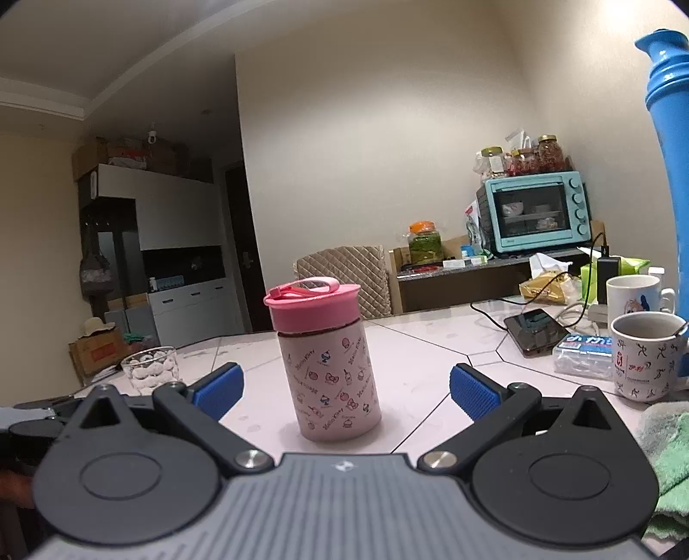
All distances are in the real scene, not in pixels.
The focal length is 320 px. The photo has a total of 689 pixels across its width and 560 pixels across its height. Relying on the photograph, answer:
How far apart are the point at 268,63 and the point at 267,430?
1935 mm

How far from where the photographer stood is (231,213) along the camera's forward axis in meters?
3.245

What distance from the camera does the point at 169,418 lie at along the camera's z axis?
0.237ft

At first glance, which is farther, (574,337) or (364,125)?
(364,125)

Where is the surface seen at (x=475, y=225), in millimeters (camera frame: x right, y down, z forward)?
(512, -263, 1197)

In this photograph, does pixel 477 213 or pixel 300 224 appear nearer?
pixel 477 213

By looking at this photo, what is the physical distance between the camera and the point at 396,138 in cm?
142.4

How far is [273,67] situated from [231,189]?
1908 mm

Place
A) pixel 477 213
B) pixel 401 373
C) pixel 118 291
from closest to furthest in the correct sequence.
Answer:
1. pixel 401 373
2. pixel 477 213
3. pixel 118 291

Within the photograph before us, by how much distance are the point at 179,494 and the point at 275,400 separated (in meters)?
0.378

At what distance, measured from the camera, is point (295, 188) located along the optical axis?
1.575 metres

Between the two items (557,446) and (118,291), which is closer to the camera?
(557,446)

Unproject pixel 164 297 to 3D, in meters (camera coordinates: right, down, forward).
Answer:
(-1.464, 0.053, 2.286)

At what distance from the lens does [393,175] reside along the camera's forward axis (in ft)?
4.770

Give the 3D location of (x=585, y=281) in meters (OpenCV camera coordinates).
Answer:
(0.429, -0.017, 0.462)

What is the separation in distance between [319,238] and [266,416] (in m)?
1.295

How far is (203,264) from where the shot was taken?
304.3 centimetres

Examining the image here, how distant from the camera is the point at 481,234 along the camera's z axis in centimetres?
118.7

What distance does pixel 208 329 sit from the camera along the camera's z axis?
2.724 m

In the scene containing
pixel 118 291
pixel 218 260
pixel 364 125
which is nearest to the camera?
pixel 364 125

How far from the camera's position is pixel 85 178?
5.753 ft

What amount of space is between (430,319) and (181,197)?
2.750m

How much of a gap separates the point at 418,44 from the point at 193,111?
1.809 m
